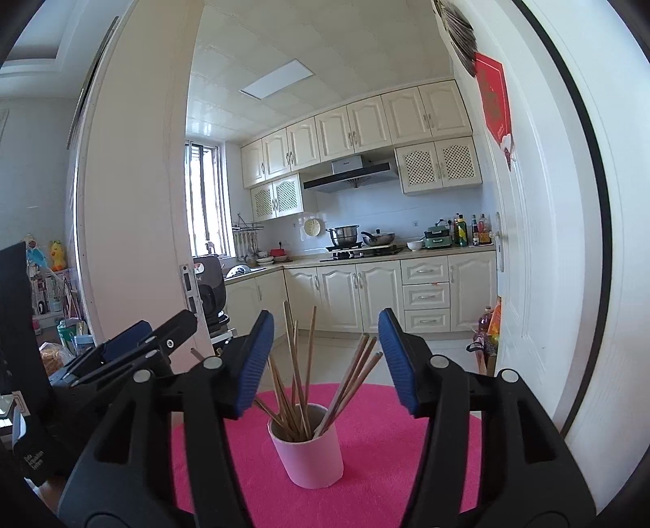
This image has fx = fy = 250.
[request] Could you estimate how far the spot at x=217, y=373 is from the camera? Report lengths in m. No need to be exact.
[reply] approximately 0.07 m
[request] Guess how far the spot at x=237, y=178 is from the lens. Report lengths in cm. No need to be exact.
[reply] approximately 282 cm
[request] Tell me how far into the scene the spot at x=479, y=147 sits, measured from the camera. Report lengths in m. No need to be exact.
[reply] approximately 1.59 m
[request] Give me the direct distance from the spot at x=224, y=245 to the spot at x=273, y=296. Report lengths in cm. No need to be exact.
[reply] approximately 88 cm
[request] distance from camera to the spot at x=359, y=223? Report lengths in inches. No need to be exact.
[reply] approximately 103 in
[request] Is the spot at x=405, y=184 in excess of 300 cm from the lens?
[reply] no
